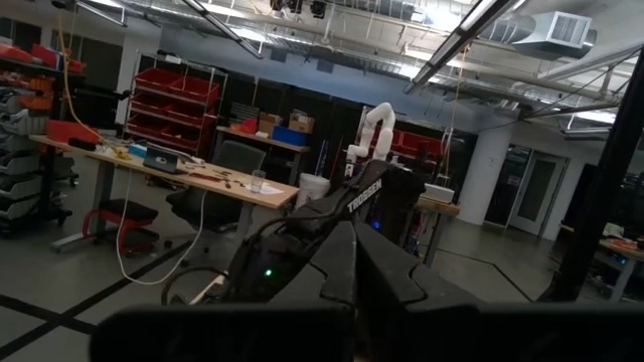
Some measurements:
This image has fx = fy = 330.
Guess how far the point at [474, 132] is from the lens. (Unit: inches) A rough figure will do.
225
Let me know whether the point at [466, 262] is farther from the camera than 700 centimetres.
No.
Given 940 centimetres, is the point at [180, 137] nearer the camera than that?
Yes.
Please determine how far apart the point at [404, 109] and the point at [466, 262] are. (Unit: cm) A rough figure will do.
259
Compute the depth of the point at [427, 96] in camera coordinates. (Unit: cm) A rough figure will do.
537
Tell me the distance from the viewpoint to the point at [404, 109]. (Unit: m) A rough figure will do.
5.39
